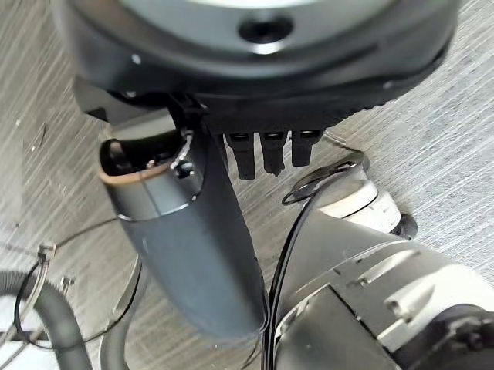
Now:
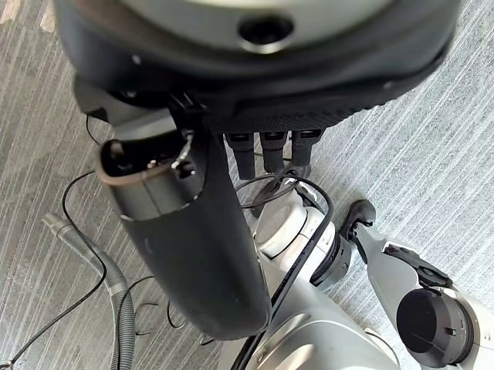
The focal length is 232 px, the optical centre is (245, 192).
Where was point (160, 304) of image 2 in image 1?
hidden
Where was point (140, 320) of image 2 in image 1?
hidden
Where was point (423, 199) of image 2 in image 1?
[465, 234]
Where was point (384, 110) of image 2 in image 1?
[462, 134]
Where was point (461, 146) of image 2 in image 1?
out of view
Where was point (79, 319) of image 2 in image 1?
[97, 237]
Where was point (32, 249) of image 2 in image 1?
[75, 160]
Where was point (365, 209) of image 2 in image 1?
[406, 224]
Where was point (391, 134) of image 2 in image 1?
[459, 160]
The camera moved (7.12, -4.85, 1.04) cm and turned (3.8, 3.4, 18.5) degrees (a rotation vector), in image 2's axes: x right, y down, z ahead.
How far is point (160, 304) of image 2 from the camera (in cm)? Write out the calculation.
In image 1: hidden, so can't triangulate
Depth by eye ≈ 78.1 cm
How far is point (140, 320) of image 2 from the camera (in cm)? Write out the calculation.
In image 1: hidden, so can't triangulate
Depth by eye ≈ 80.2 cm
